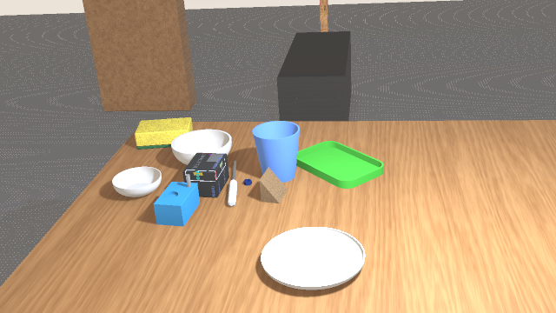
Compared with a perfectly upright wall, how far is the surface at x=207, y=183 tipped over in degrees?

0 degrees

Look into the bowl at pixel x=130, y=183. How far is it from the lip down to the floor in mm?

25 millimetres

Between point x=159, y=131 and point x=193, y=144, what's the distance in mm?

82 millimetres

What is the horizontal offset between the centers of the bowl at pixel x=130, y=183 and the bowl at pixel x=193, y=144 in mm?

152 millimetres

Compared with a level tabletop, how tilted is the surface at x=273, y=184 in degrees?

52 degrees

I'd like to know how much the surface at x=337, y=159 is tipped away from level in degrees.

0 degrees

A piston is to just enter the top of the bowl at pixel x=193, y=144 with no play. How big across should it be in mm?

108 millimetres

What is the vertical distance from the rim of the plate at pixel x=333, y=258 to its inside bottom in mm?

13 millimetres

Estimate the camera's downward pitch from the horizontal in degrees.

25 degrees

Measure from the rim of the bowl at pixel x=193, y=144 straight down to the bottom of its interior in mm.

40 millimetres

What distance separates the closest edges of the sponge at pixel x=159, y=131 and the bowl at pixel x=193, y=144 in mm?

29 millimetres

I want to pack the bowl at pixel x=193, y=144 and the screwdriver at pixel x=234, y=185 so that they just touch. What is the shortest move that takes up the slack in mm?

17 millimetres

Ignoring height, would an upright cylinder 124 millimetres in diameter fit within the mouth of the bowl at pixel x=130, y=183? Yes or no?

No

